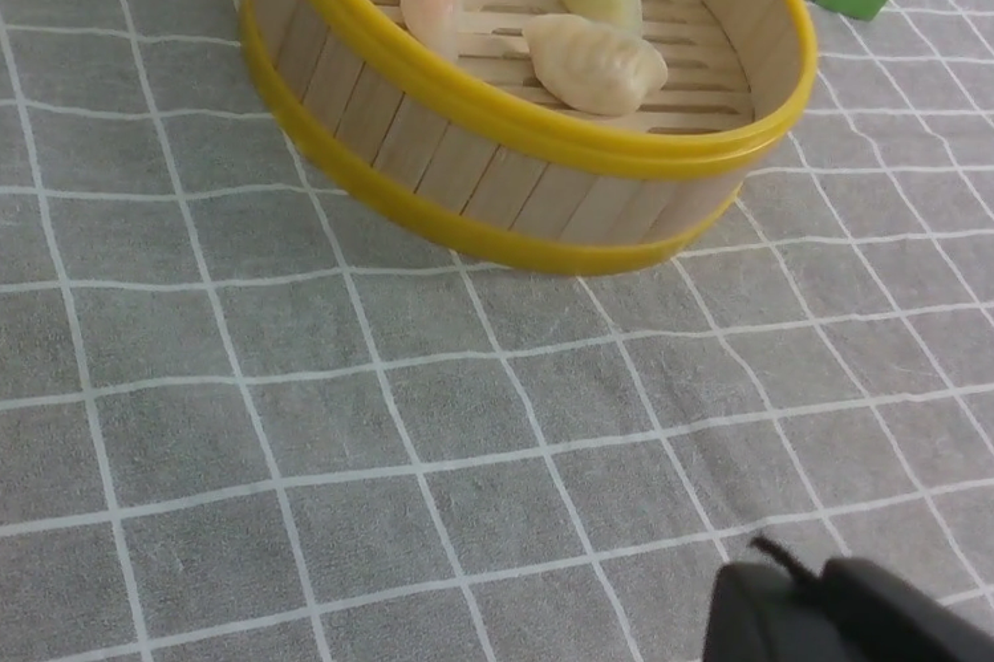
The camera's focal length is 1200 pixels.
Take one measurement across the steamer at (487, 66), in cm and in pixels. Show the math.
Physical span ≈ 21.9 cm
Edge pixels: (248, 66), (816, 66)
Span in pixels = 816 - 248 = 568 px
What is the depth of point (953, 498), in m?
0.459
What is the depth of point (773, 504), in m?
0.426
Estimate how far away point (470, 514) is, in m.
0.381
